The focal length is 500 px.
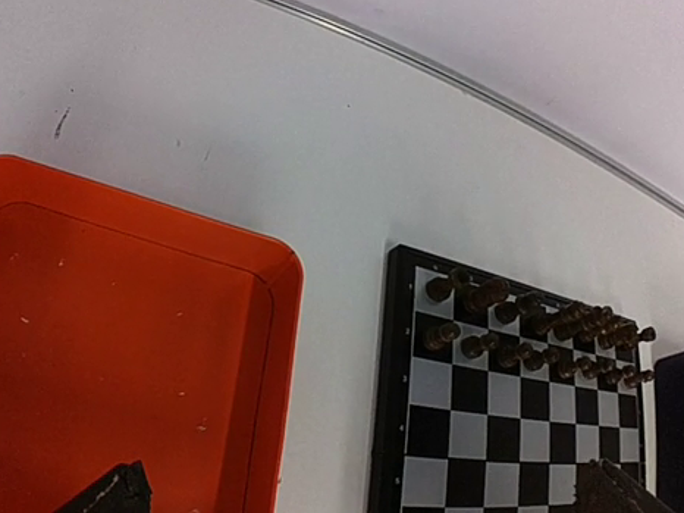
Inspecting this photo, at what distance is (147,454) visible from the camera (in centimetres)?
24.1

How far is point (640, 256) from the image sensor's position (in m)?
0.509

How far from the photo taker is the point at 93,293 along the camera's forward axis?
0.851 feet

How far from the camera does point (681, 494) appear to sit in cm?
36.2

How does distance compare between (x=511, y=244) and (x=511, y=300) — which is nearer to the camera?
(x=511, y=300)

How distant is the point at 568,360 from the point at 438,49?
13.02 inches

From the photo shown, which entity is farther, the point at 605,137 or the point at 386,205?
the point at 605,137

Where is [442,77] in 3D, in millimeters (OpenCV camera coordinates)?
(104, -186, 489)

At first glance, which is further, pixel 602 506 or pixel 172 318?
pixel 172 318

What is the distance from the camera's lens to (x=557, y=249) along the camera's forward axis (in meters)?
0.443

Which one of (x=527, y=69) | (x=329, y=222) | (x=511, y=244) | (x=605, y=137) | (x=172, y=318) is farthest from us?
(x=605, y=137)

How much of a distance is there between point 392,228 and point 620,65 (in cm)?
33.4

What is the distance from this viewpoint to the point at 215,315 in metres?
0.286

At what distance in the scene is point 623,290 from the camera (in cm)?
46.9

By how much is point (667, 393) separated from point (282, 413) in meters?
0.415

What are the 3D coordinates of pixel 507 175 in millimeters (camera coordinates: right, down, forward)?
(155, -76, 449)

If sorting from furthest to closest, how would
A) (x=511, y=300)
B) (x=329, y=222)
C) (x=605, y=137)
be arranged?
(x=605, y=137), (x=511, y=300), (x=329, y=222)

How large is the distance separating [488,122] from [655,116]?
246mm

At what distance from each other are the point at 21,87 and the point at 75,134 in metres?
0.059

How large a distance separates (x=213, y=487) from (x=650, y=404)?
425mm

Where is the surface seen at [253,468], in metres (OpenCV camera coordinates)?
(-0.048, 0.113, 0.248)

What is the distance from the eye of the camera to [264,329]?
0.293 metres

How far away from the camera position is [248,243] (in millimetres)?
266
